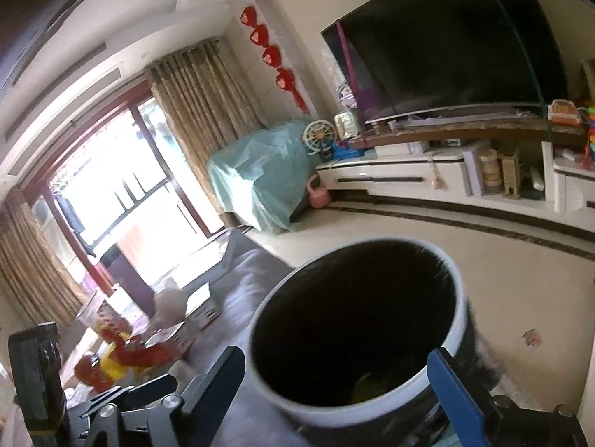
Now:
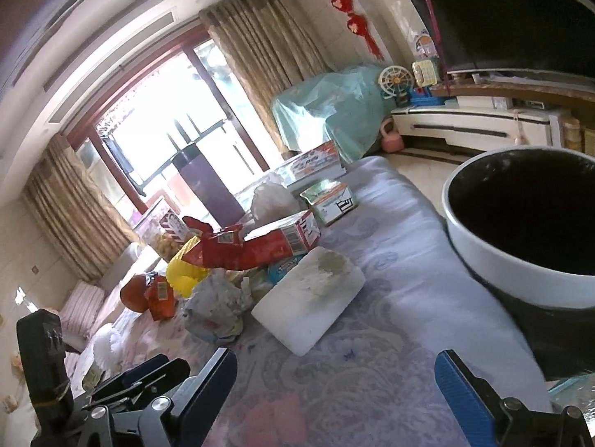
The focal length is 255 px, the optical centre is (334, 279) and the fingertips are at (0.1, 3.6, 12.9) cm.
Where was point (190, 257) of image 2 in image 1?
[112, 357]
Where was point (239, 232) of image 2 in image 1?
[139, 341]
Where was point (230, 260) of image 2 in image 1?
[136, 361]
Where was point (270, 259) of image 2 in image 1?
[161, 360]
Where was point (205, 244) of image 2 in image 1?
[119, 351]
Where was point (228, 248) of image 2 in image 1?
[134, 354]
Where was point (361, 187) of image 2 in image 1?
[230, 291]
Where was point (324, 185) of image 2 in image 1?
[203, 291]
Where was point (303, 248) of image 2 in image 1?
[178, 355]
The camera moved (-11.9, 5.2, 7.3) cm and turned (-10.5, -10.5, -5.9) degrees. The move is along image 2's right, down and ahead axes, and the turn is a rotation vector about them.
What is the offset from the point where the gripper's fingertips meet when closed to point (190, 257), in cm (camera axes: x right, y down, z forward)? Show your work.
In image 1: (112, 357)
Lens distortion: too large to triangulate
Depth ≈ 25.2 cm
Right of the camera ≈ -16.1 cm
Down from the camera ≈ -2.4 cm
From the fingertips = (right, down, depth) - fingertips = (-16.1, -2.4, 25.2) - (0.1, 3.6, 12.9) = (-16.2, -6.0, 12.3) cm
Would closing now pinch that exact spot? no
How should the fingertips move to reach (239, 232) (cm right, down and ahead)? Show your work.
In image 1: (139, 341)
Lens distortion: too large to triangulate
Depth ≈ 23.8 cm
Right of the camera ≈ -9.4 cm
Down from the camera ≈ -4.6 cm
From the fingertips = (right, down, depth) - fingertips = (-9.4, -4.6, 23.8) - (0.1, 3.6, 12.9) = (-9.5, -8.2, 10.9) cm
Would closing now pinch that exact spot? no
